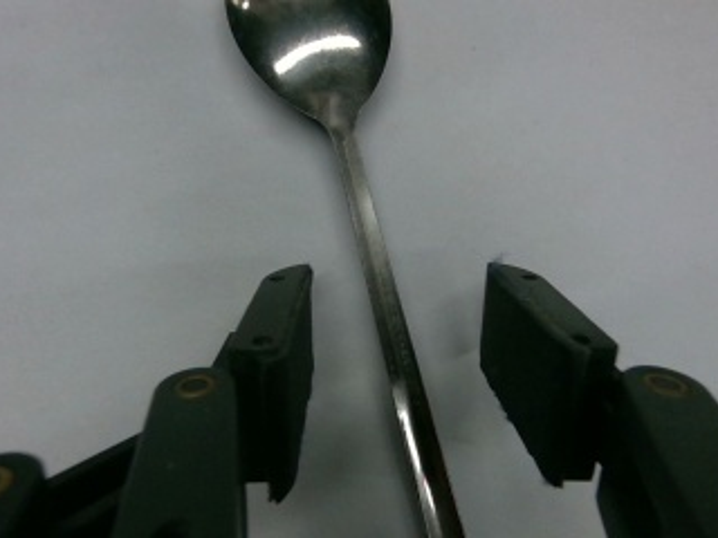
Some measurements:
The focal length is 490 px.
The surface at [328, 106] lies at roughly 0.111 m from the camera.
The spoon near [351, 169] appears at a camera distance of 0.111 m.
In this image, the depth of the surface at [7, 234] is roughly 0.107 m.
In this image, the depth of the surface at [380, 97] is roughly 0.116 m.
The real-world distance between the spoon near [351, 169] and the surface at [328, 106] is approximately 0.015 m.
The estimated depth of the surface at [613, 175] from the camera is 0.120 m.
The depth of the surface at [440, 216] is 0.116 m.
